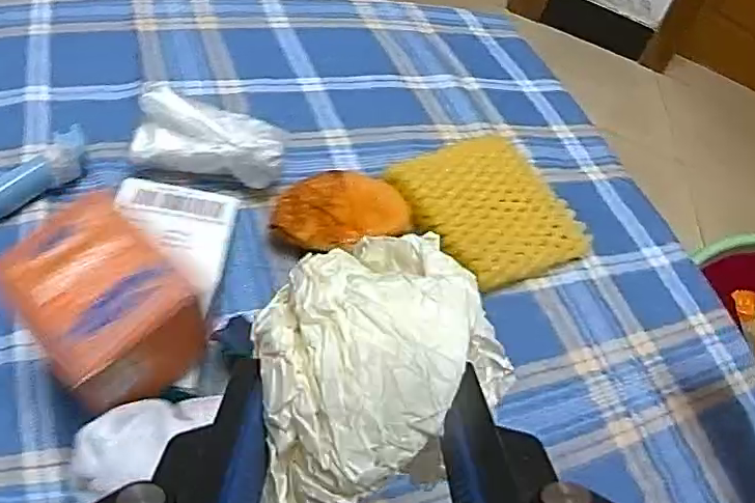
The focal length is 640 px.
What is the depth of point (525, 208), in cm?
30.1
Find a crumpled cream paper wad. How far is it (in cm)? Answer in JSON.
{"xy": [370, 359], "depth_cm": 10.5}
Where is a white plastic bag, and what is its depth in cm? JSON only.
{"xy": [204, 151], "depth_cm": 27.0}
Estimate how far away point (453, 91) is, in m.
0.386
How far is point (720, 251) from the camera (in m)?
0.399
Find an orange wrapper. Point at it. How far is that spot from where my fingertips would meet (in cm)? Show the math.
Where the fingertips would meet: pixel (362, 381), depth ≈ 13.1 cm
Orange wrapper: pixel (339, 208), depth ≈ 26.3 cm
Ahead = object depth - fingertip depth = 26.3 - 13.1 = 13.2 cm
Right of the fingertips ≈ -1.0 cm
Down from the fingertips ≈ -3.7 cm
Distance = √(ahead² + right² + down²) = √(13.2² + (-1.0)² + (-3.7)²) = 13.7 cm
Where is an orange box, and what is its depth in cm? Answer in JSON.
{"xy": [95, 297], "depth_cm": 15.8}
